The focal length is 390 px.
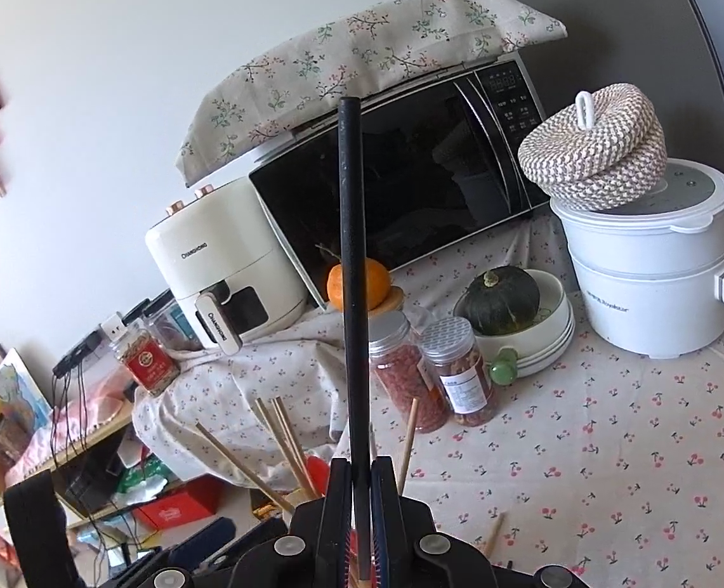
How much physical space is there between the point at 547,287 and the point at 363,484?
0.433 m

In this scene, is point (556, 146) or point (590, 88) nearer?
point (556, 146)

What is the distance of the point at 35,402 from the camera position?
0.913 meters

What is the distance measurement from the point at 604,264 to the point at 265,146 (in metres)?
0.452

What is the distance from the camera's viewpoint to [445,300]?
0.655m

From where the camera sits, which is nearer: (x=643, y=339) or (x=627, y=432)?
(x=627, y=432)

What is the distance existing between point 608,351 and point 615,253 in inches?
5.72

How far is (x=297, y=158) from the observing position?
21.02 inches

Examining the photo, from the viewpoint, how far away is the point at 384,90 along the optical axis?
0.515m

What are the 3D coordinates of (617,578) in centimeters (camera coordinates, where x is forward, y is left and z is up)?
(19.3, -20.3, -20.8)

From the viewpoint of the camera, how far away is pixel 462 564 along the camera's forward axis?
0.061m

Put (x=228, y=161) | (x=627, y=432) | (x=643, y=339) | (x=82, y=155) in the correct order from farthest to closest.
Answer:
1. (x=82, y=155)
2. (x=228, y=161)
3. (x=643, y=339)
4. (x=627, y=432)

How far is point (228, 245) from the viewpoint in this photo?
64.1cm

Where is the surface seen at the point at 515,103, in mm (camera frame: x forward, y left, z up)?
(514, -226, 300)

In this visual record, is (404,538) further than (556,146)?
No

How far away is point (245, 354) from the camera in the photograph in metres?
0.680

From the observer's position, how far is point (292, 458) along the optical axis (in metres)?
0.263

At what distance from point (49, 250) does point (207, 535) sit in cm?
106.6

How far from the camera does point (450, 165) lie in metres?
0.559

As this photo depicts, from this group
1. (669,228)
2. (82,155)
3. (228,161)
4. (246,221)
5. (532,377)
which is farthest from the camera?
(82,155)

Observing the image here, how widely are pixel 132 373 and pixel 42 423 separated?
0.664 metres

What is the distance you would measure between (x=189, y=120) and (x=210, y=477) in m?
0.969

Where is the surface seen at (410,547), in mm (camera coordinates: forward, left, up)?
(69, -10, -52)
